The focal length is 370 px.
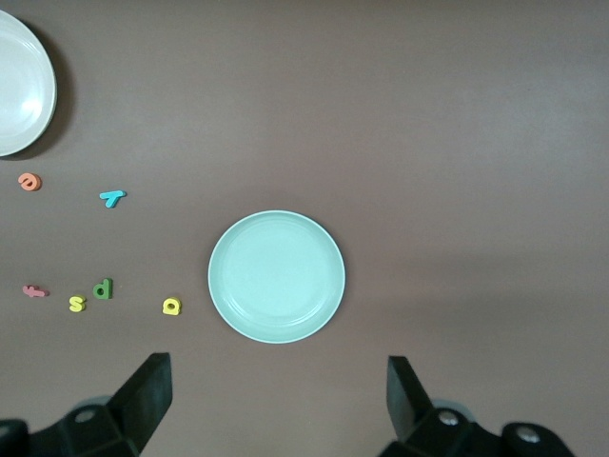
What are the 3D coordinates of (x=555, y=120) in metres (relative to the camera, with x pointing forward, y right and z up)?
(0.524, 0.357, 0.157)

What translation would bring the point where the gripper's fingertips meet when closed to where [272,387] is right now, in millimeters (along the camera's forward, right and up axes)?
(420, -44, -192)

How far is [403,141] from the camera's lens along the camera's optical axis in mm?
530

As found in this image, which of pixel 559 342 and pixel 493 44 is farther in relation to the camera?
pixel 559 342

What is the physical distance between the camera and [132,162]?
53.8cm

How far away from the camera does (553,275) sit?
1.819ft

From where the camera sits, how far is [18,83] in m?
0.51

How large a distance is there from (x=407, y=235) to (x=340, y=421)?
1.043 feet

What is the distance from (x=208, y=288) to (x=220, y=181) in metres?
0.17

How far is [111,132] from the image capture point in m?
0.53

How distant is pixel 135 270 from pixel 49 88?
284 mm

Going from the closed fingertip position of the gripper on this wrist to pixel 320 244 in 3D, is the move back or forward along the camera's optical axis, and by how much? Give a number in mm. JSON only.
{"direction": "forward", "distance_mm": 377}

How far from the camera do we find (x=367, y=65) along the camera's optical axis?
517 mm

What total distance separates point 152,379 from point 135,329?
501 millimetres

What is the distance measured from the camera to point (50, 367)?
1.914 feet

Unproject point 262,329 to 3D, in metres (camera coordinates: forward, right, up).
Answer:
(0.557, -0.068, -0.151)

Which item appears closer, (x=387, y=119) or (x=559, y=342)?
(x=387, y=119)

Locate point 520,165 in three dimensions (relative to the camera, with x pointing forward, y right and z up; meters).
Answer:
(0.533, 0.312, 0.095)

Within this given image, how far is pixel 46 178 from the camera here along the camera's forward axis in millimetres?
542

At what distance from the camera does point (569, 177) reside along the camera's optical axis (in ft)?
1.75

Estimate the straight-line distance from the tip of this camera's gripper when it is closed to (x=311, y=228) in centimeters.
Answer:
37.7

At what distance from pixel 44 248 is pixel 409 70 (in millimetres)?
603

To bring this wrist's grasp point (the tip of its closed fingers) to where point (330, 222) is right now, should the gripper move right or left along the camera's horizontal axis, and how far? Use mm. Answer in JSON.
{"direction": "right", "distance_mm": 46}

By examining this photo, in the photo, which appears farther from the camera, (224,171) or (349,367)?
(349,367)

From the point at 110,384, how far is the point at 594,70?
2.833 feet
